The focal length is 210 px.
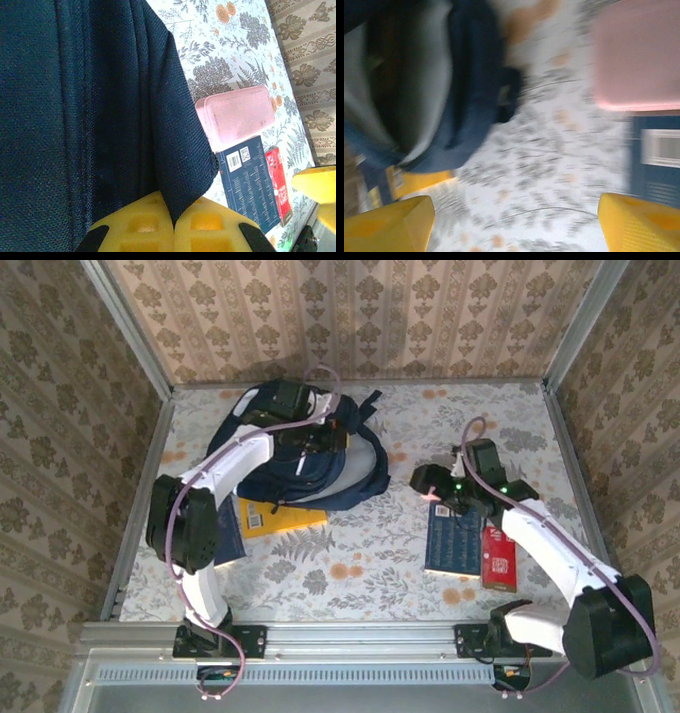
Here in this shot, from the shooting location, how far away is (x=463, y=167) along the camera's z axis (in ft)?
1.07

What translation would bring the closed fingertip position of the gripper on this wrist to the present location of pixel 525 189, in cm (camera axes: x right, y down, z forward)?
(1.4, 4.4, 16.2)

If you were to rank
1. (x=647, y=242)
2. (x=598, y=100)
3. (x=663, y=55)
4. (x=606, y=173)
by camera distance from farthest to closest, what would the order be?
(x=606, y=173) → (x=598, y=100) → (x=663, y=55) → (x=647, y=242)

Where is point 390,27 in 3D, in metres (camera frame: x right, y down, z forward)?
(-0.153, -0.121, 0.252)

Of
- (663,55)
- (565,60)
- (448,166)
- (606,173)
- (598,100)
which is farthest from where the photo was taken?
(448,166)

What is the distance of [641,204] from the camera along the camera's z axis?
0.08 meters

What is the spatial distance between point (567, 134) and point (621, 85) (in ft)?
0.26

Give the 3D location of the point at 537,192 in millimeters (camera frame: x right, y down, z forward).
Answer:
(29, 80, 244)

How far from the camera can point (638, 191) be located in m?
0.18

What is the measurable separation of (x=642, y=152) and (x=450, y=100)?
0.616 ft

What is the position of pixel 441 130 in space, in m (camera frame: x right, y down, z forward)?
(-0.081, 0.005, 0.229)

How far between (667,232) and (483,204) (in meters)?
0.27

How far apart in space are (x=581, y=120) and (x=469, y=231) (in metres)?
0.24

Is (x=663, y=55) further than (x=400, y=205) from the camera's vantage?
Yes

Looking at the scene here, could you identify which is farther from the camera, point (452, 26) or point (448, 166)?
point (448, 166)

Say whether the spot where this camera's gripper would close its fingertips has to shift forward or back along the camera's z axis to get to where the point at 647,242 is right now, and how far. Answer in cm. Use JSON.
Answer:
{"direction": "back", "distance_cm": 3.1}

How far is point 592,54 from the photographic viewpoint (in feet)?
0.67

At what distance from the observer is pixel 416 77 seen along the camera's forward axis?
9.36 inches

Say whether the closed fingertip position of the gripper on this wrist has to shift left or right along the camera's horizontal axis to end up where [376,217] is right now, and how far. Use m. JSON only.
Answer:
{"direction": "left", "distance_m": 0.049}

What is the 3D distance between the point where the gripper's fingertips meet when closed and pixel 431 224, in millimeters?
40

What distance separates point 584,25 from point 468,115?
0.15 meters

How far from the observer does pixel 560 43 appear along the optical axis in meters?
0.23

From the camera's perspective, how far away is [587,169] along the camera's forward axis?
209mm

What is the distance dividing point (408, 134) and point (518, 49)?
0.556ft

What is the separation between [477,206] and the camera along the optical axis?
1.003 feet

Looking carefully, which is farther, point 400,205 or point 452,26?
point 452,26

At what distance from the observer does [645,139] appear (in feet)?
0.57
